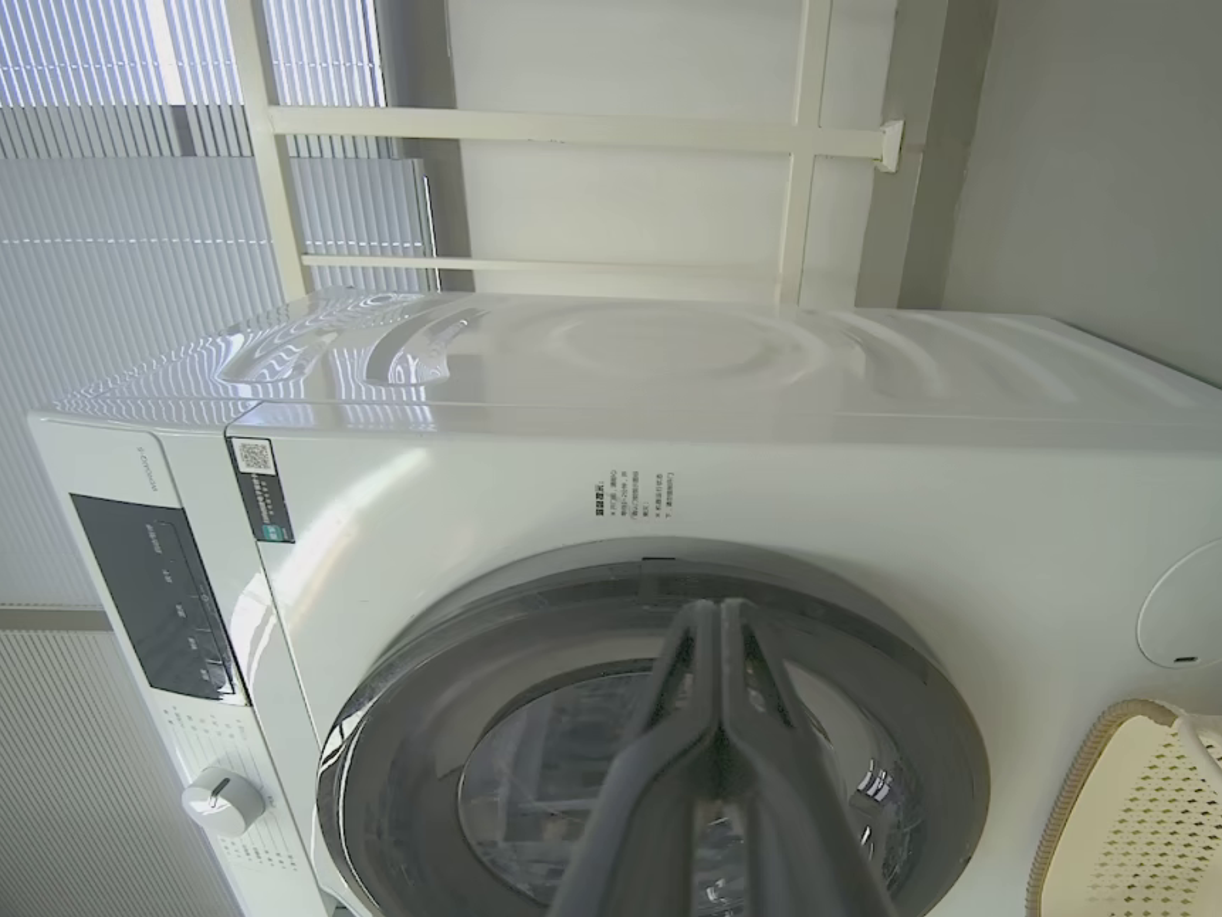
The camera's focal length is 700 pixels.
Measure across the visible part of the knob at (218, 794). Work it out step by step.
Real span: about 5.0 cm
Edge pixels: (200, 773), (247, 826)
Span in the image = sqrt((247 - 200)^2 + (826 - 773)^2) = 71 px
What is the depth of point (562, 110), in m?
1.031
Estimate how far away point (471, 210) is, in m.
1.096
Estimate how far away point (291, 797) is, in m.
0.476
